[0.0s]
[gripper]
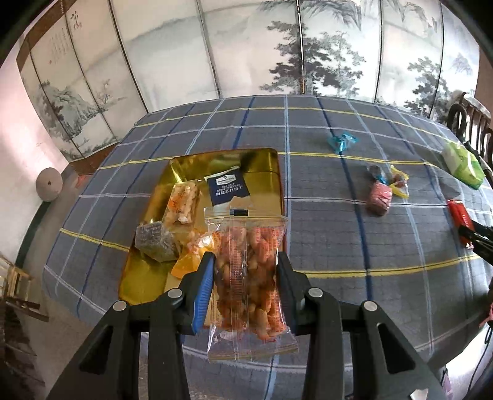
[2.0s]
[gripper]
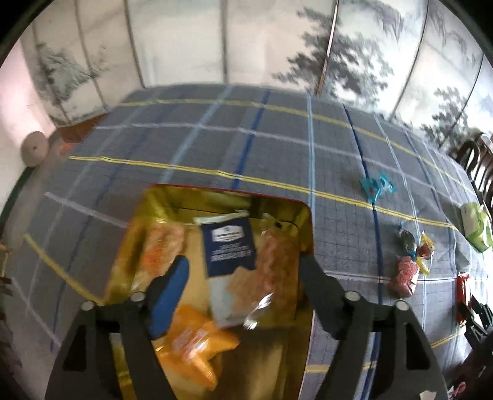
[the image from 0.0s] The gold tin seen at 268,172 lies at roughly 29.4 centimeters from the camera.
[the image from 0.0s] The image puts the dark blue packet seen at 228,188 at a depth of 27.1 centimeters.
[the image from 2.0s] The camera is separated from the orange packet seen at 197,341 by 12.7 centimeters.
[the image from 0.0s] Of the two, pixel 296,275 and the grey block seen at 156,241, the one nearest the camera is pixel 296,275.
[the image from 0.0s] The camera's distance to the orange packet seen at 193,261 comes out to 19.3 centimeters.
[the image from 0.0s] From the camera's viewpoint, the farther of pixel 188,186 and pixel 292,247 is pixel 188,186.
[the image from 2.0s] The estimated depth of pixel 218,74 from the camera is 81.3 centimeters.
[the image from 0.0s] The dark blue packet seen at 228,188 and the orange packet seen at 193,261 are 12.1 centimeters apart.
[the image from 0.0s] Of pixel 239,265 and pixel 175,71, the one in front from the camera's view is pixel 239,265.
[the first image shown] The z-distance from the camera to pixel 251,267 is 10.5 centimeters.
